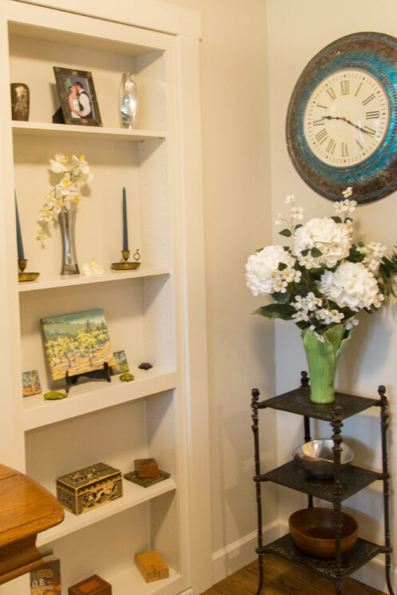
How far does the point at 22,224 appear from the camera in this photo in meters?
2.17

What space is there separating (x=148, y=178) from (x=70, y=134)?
1.31ft

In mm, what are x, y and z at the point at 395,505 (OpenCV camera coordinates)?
(750, 791, 2476)

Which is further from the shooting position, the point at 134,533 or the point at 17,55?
the point at 134,533

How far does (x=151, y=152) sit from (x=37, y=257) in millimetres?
610

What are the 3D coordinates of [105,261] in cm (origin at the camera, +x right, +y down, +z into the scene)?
(-34, -13, 241)

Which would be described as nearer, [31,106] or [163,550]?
[31,106]

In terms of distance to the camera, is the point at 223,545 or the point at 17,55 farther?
the point at 223,545

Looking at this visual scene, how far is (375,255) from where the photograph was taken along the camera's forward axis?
7.46 ft

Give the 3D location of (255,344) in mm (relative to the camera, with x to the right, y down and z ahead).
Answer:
(242, 202, 2792)

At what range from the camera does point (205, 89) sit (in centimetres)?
252

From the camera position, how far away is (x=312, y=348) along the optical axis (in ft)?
7.69

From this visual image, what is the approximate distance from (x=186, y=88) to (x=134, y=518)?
167 centimetres

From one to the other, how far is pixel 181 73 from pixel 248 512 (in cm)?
180

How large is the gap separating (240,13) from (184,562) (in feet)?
7.16

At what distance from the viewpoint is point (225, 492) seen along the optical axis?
2680 mm

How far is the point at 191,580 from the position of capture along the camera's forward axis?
2528mm

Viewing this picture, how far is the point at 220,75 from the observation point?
258 centimetres

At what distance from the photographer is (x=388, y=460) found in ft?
8.14

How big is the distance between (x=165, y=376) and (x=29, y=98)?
1075mm

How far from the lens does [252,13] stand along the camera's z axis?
8.88 feet
